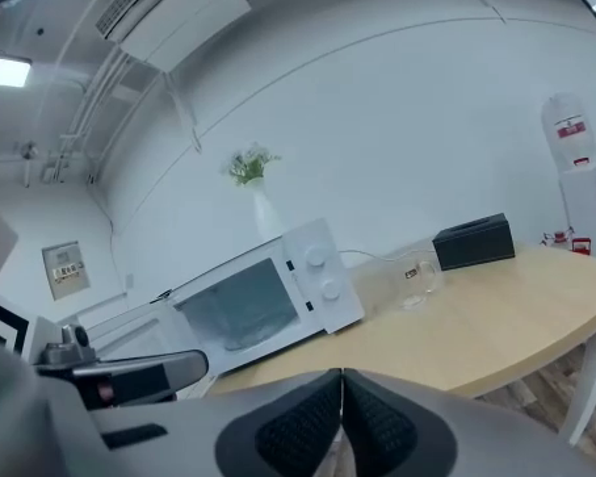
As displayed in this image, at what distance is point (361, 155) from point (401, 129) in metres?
0.292

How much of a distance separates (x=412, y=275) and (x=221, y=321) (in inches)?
25.12

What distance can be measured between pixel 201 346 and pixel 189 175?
154.9 centimetres

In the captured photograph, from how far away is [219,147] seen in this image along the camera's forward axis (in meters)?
1.505

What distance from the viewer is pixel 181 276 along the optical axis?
1.744m

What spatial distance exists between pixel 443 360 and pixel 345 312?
0.234 metres

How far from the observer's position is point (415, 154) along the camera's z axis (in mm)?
1012

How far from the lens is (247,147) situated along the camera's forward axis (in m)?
0.550

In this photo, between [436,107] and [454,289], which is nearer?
[454,289]

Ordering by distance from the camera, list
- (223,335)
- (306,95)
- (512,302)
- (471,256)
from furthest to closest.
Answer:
1. (306,95)
2. (223,335)
3. (471,256)
4. (512,302)

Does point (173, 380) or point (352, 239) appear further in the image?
point (352, 239)

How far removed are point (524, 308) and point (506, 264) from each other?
198mm

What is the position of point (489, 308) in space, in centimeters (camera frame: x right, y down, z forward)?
(31.4, 10.7, 21.9)

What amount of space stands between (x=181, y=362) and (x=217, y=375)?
17.92 inches

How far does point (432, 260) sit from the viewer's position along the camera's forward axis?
0.576 meters

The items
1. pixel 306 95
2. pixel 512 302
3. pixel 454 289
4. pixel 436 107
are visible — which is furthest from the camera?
pixel 306 95

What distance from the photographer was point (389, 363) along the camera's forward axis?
24.0 centimetres

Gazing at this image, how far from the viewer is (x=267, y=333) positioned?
50.4 cm

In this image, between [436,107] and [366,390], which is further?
[436,107]

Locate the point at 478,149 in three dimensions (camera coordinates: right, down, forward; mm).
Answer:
(1035, -599, 861)

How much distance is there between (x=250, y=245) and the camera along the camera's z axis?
1.441 m

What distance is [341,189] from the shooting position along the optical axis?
1.182 m

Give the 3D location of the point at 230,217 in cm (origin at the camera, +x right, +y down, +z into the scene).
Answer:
(-50.0, -16.0, 149.3)
